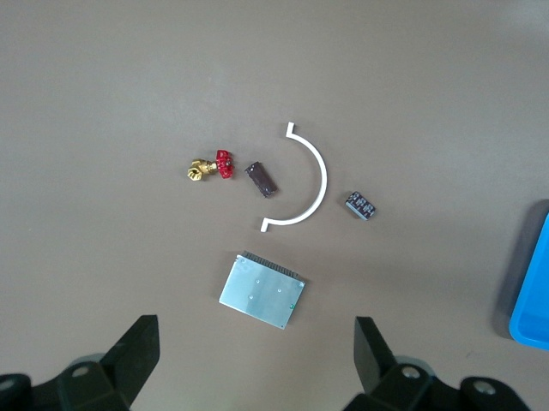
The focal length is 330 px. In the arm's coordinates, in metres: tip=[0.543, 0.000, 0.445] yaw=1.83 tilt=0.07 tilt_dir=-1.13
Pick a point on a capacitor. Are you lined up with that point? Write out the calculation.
Capacitor: pixel (262, 179)
Where the gripper would land: (287, 219)
Gap right in the picture ≈ -0.043 m
Gap up in the picture ≈ 0.072 m
Picture right, in the arm's axes = (cos(yaw), sin(yaw)) = (cos(1.83), sin(1.83)) = (-0.256, 0.967)
Picture up, in the arm's axes = (-sin(yaw), cos(yaw)) = (-0.967, -0.256)
Move = gap right · picture right + gap up · picture up = -0.043 · (-0.256, 0.967) + 0.072 · (-0.967, -0.256) = (-0.059, -0.060) m
Goal = tip + move = (0.543, 0.000) + (-0.059, -0.060) = (0.484, -0.060) m
Distance to move = √((-0.059)² + (-0.060)²) = 0.084 m
Lined up (within 0.02 m)? 0.084 ≥ 0.02, so no
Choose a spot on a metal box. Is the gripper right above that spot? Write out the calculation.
Metal box: pixel (263, 292)
Where the gripper would land: (287, 219)
Gap right in the picture ≈ -0.045 m
Gap up in the picture ≈ -0.129 m
Picture right, in the arm's axes = (cos(yaw), sin(yaw)) = (cos(1.83), sin(1.83)) = (-0.256, 0.967)
Picture up, in the arm's axes = (-sin(yaw), cos(yaw)) = (-0.967, -0.256)
Move = gap right · picture right + gap up · picture up = -0.045 · (-0.256, 0.967) + (-0.129) · (-0.967, -0.256) = (0.136, -0.010) m
Goal = tip + move = (0.543, 0.000) + (0.136, -0.010) = (0.679, -0.010) m
Distance to move = √(0.136² + (-0.010)²) = 0.136 m
Lined up (within 0.02 m)? 0.136 ≥ 0.02, so no
